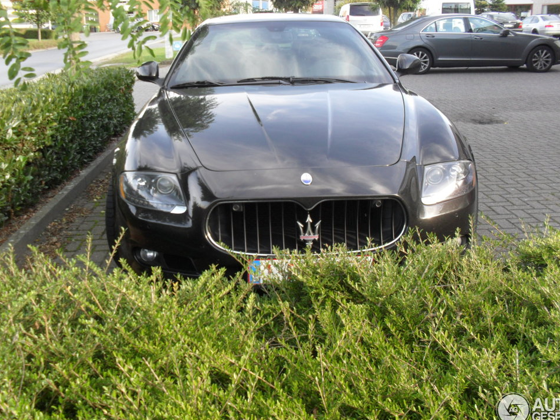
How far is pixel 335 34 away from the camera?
505cm

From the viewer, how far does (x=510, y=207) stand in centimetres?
535

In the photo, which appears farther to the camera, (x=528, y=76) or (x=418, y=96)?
(x=528, y=76)

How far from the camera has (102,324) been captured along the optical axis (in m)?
2.03

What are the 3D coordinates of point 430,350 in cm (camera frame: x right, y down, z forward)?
(51, 48, 198)

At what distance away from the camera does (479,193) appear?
5.81 meters

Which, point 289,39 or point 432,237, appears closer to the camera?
point 432,237

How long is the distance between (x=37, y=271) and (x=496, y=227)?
1.98 metres

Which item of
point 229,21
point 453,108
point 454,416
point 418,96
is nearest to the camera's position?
point 454,416

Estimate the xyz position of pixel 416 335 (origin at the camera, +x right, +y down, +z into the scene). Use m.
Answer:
(0.48, 0.44, 2.03)

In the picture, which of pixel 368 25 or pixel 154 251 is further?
pixel 368 25

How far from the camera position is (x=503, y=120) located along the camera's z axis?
32.8 ft

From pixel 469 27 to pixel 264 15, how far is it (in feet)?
41.1

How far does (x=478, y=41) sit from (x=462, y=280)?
50.9ft

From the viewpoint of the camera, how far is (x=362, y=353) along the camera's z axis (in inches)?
71.8

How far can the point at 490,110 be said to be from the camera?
11045 millimetres

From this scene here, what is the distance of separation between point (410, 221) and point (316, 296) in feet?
3.01

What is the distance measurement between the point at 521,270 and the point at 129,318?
1.58 m

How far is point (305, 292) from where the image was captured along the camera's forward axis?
7.91ft

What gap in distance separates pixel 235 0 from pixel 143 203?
4664mm

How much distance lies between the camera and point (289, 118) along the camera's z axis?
353 cm

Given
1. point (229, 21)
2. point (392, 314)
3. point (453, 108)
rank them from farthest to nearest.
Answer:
point (453, 108) > point (229, 21) > point (392, 314)

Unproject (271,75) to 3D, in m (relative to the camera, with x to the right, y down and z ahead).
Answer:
(-0.06, -1.05, 4.52)
